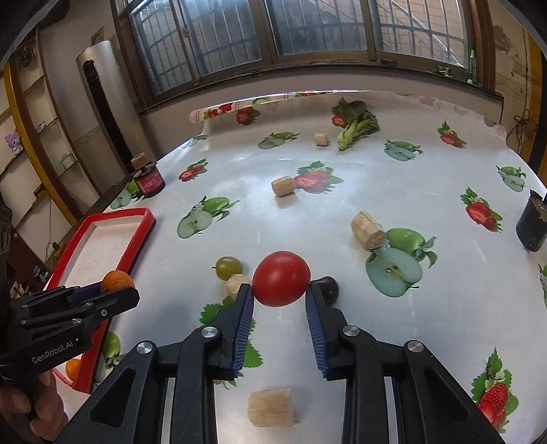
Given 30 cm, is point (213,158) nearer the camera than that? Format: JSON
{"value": false}
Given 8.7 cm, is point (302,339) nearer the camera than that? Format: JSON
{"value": false}
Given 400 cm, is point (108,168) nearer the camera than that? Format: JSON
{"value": true}
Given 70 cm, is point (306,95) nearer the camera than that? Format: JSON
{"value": true}
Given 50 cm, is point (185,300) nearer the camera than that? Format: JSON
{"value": true}
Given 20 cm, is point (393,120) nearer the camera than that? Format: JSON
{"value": false}
